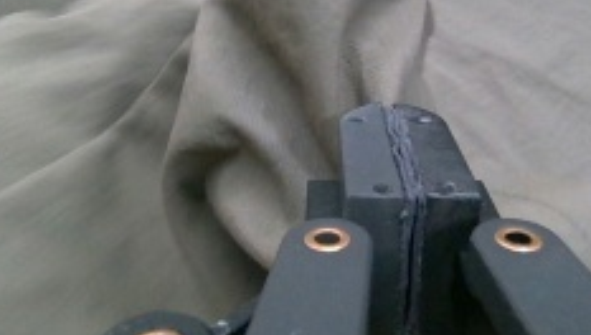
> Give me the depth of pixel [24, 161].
6.8 in
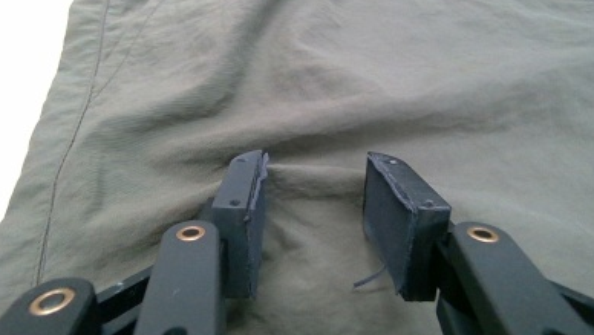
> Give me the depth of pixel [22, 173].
4.4 in
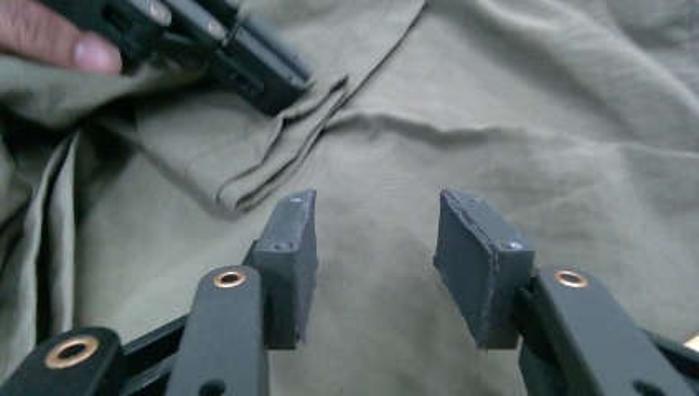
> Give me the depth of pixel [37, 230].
5.5 in
